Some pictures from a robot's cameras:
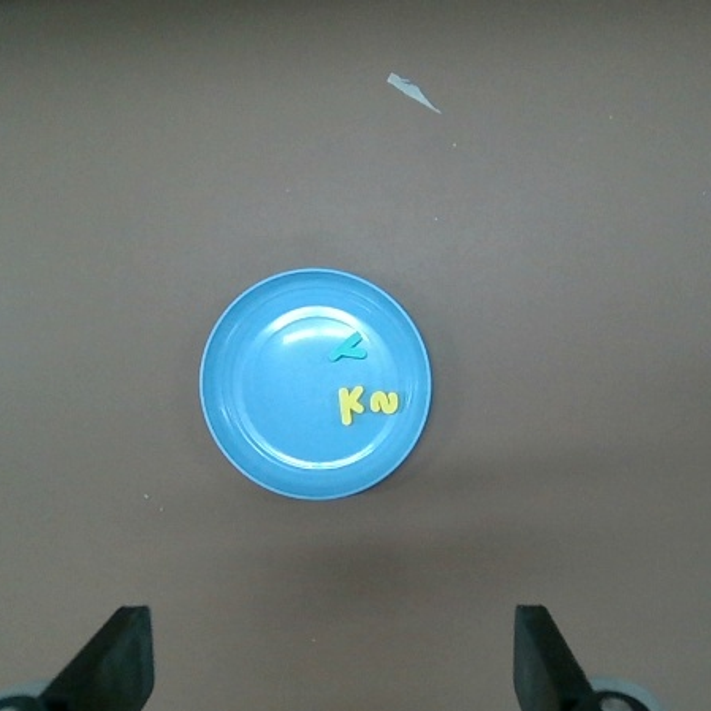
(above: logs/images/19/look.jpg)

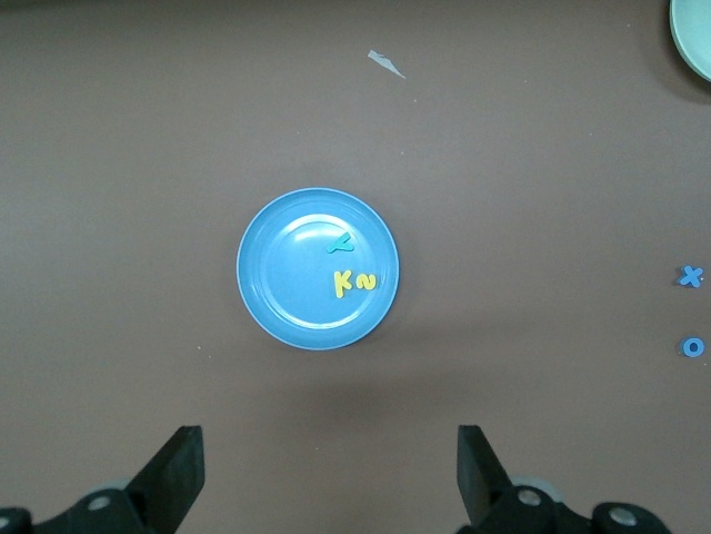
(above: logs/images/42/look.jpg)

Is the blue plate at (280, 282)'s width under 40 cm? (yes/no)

Yes.

